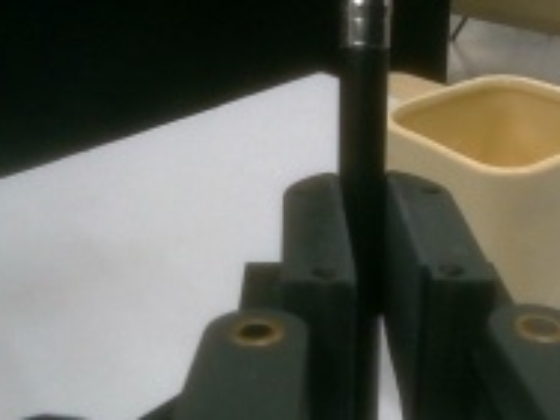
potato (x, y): not in the image
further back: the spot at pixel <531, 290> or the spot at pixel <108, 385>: spot at pixel <108, 385>
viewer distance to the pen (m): 0.080
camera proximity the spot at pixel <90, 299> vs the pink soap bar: not in the image
